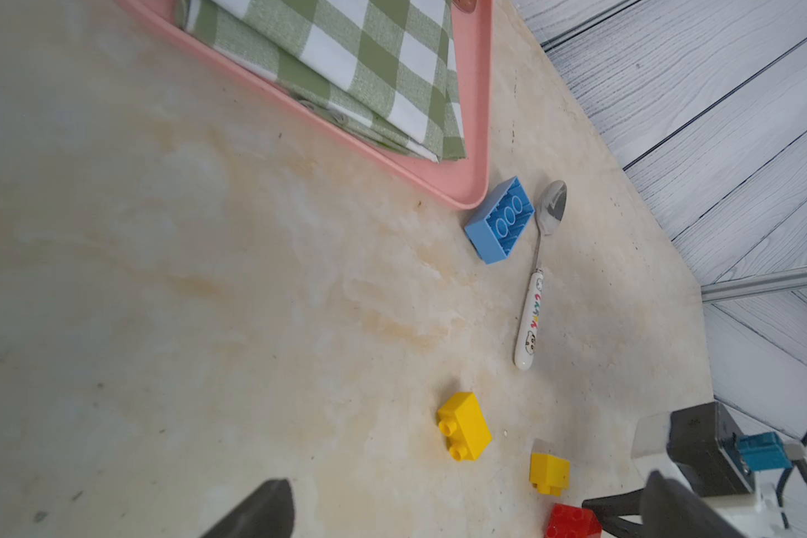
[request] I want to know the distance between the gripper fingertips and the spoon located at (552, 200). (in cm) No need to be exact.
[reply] 30 centimetres
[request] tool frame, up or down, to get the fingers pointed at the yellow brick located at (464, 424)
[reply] down
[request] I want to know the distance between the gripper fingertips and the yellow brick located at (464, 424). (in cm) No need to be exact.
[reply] 13 centimetres
